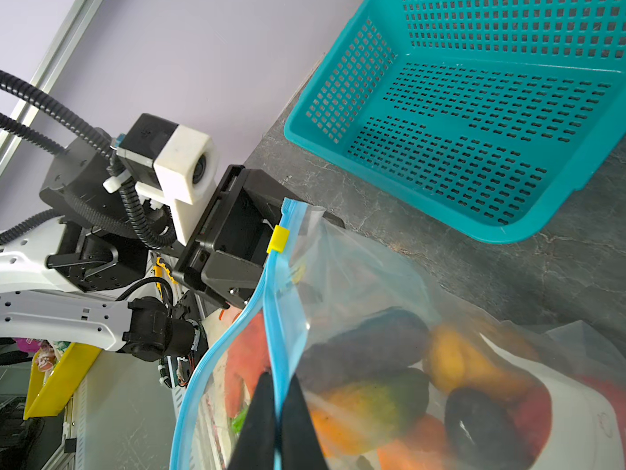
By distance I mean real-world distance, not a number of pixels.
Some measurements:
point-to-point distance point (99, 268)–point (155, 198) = 15 centimeters.
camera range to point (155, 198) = 17 centimeters.
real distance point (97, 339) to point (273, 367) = 48 centimeters.
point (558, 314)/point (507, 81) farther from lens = Point (507, 81).
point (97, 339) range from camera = 43 centimeters.
